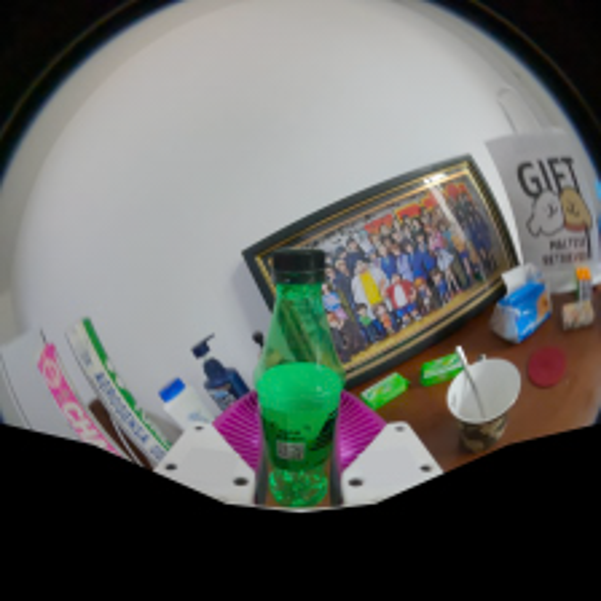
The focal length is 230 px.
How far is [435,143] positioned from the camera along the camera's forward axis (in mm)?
436

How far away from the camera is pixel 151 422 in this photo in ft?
1.053

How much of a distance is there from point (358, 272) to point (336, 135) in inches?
13.23

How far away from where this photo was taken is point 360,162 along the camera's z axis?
46.3cm

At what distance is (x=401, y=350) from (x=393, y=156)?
0.446 meters

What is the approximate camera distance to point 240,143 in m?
0.461

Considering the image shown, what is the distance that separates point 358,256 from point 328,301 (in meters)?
0.108

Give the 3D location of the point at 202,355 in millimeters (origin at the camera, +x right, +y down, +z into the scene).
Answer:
(-173, 98, 380)

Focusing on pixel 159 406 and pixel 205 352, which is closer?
pixel 205 352

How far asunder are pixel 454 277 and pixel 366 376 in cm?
28.8

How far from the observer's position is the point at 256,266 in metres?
0.447

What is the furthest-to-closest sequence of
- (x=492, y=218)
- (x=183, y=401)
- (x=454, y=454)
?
1. (x=492, y=218)
2. (x=183, y=401)
3. (x=454, y=454)

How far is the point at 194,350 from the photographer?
0.376 m

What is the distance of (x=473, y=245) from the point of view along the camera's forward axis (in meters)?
0.421

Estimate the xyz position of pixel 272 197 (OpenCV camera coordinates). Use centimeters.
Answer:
(-6.3, -22.8, 48.5)

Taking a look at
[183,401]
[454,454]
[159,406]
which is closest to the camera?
[454,454]

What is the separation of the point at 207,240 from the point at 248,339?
0.832 feet

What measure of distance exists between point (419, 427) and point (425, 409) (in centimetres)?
3.8

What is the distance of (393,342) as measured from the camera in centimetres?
45.3

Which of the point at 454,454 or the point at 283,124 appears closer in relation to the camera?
the point at 454,454

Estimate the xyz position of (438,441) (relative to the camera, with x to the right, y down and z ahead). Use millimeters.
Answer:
(190, 195, 234)

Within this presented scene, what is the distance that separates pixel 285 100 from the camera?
433mm

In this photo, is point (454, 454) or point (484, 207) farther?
point (484, 207)
